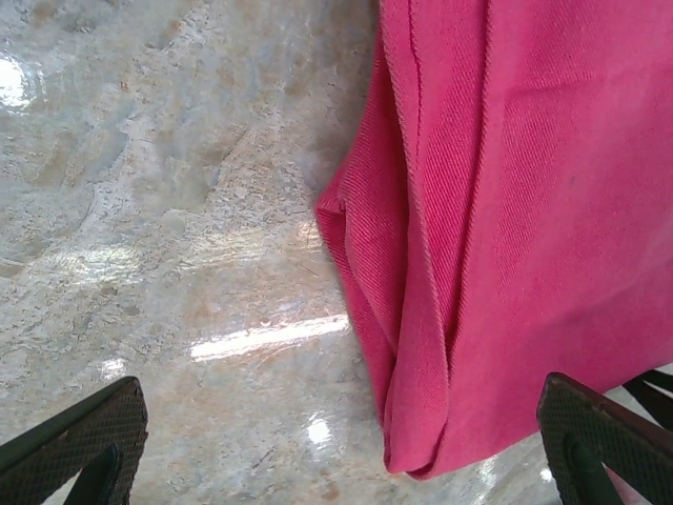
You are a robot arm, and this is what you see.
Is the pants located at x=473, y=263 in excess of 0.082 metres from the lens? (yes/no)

yes

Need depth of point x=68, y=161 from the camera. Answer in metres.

around 0.151 metres

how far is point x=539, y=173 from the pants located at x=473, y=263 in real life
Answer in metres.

around 0.054 metres

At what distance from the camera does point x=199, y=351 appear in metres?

around 0.195 metres

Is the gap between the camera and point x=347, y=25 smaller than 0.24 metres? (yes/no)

yes

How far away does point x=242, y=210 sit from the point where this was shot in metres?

around 0.179 metres

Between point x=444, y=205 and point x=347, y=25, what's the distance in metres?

around 0.085 metres

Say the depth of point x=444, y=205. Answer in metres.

around 0.180 metres

